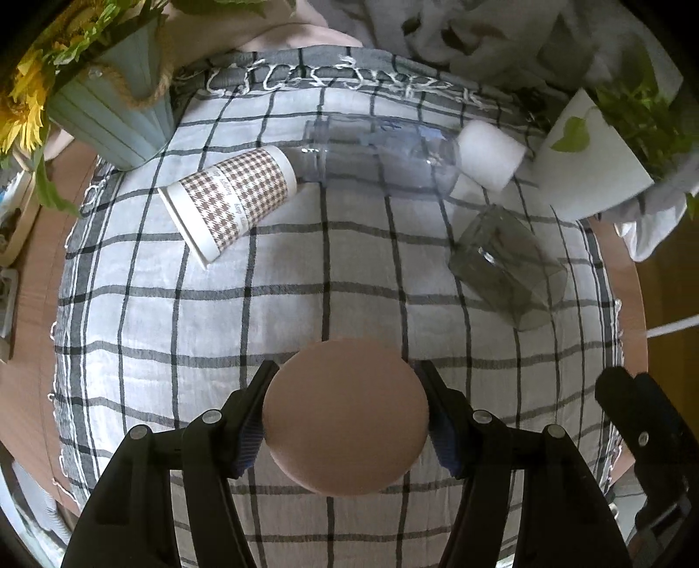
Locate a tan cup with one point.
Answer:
(345, 415)
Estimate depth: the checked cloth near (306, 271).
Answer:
7.7 inches
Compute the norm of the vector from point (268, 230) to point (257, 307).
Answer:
2.4 inches
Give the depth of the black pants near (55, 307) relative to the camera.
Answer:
I can't tell, because I don't see any black pants.
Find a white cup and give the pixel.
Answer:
(489, 155)
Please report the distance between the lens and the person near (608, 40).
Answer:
I can't spot any person.
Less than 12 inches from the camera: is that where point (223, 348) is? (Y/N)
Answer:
Y
